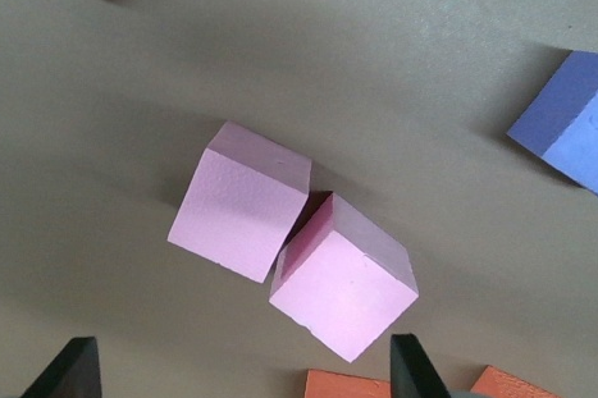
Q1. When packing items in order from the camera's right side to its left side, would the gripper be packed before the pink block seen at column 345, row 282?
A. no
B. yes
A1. A

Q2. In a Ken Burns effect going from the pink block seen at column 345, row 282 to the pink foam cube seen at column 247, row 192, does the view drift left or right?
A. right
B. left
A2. B

